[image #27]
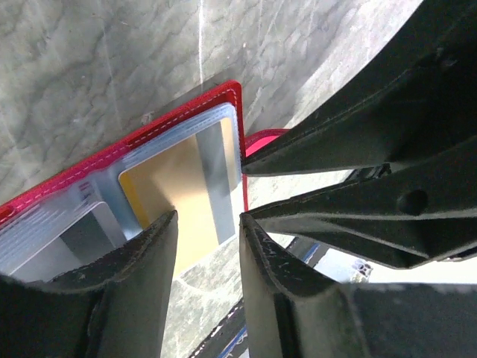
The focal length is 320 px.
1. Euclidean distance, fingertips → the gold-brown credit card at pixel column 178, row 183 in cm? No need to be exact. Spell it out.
two centimetres
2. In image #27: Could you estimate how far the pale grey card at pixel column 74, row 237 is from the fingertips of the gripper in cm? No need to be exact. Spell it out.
six centimetres
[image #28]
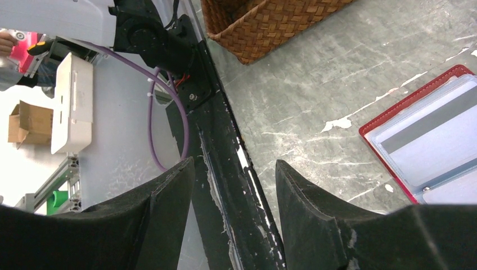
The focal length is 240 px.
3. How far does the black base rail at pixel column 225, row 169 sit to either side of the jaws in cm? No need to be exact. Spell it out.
left by two centimetres
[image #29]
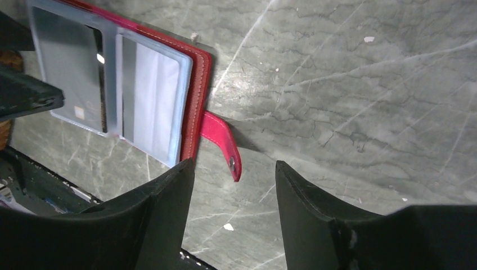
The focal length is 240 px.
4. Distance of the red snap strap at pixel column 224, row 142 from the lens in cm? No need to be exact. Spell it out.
seventeen centimetres
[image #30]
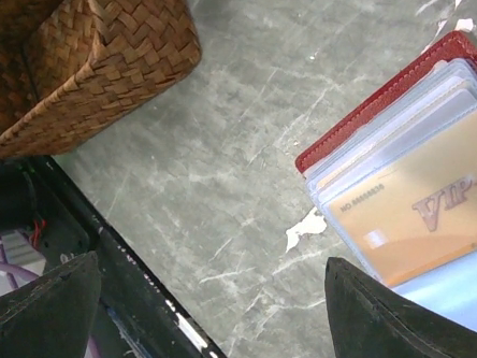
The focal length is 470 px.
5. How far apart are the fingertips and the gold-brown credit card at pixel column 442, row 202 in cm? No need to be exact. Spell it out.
twelve centimetres
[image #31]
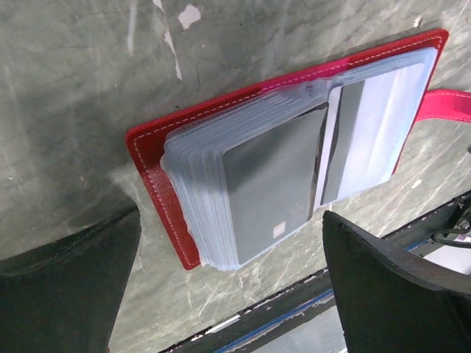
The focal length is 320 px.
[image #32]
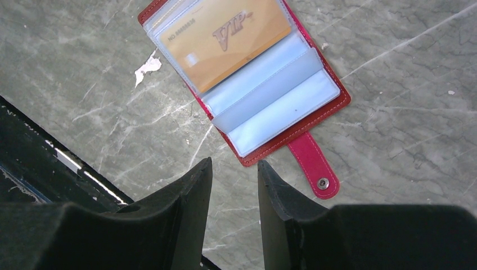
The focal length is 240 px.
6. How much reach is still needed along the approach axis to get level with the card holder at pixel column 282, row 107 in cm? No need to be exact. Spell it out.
six centimetres
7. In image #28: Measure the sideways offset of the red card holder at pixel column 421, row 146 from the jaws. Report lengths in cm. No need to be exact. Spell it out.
right by sixteen centimetres
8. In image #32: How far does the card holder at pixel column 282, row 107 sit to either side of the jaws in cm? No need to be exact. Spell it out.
right by four centimetres
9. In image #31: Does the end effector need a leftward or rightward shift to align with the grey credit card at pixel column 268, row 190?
right
